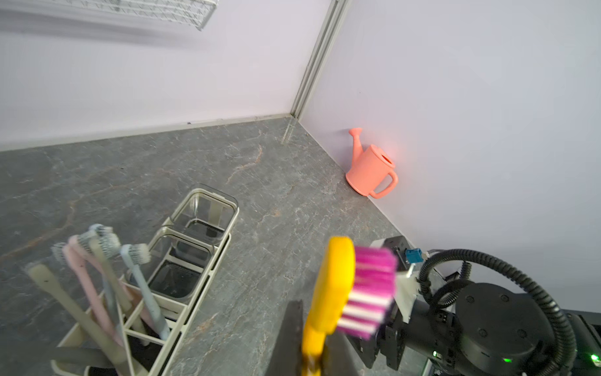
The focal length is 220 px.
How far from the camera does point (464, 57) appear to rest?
0.50 meters

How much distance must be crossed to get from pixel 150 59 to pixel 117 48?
0.05 metres

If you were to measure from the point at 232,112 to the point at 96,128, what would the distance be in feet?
1.04

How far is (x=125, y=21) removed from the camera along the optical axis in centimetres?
39.6

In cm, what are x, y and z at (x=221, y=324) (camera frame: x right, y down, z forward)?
(-11.9, 19.3, 33.7)

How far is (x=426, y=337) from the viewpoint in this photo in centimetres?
23.4

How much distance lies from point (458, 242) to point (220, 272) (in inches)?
24.19

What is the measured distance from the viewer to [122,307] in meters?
0.22

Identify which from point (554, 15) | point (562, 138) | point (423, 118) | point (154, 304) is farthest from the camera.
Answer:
point (423, 118)

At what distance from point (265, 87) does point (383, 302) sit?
717 mm

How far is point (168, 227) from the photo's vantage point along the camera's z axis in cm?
29.7

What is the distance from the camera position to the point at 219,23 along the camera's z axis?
493 millimetres

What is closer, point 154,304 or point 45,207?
point 154,304

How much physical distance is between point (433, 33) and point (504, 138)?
0.926 ft

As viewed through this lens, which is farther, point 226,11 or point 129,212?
point 226,11

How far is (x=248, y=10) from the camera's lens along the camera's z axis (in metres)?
0.51

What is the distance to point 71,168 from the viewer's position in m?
0.40

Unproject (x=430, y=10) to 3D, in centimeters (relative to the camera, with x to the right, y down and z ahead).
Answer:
(30.9, -39.5, 52.0)

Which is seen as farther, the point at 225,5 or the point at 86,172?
the point at 225,5

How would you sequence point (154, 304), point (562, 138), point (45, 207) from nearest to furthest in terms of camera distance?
point (154, 304) < point (45, 207) < point (562, 138)

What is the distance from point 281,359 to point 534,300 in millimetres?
218

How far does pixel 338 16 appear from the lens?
25.67 inches

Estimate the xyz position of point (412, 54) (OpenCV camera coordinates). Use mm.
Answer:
(289, -321, 567)
